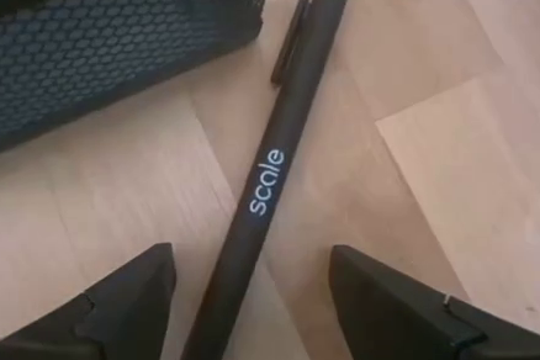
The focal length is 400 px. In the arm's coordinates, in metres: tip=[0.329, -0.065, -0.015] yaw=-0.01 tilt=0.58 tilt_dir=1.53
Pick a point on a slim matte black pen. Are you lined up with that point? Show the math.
Slim matte black pen: at (255, 207)
Where the gripper would land: (253, 274)
Gap right in the image ≈ 0.000 m
Gap up in the image ≈ 0.016 m
Image right, in the arm's axes = (cos(yaw), sin(yaw)) = (cos(-0.01), sin(-0.01)) = (1.000, -0.010)
Image up, in the arm's axes = (-sin(yaw), cos(yaw)) = (0.010, 1.000)
Move = gap right × image right + gap up × image up = 0.000 × (1.000, -0.010) + 0.016 × (0.010, 1.000) = (0.000, 0.016) m
Target = tip + move = (0.329, -0.065) + (0.000, 0.016) = (0.329, -0.049) m
Distance to move = √(0.000² + 0.016²) = 0.016 m
Lined up (within 0.02 m)? 0.016 < 0.02, so yes
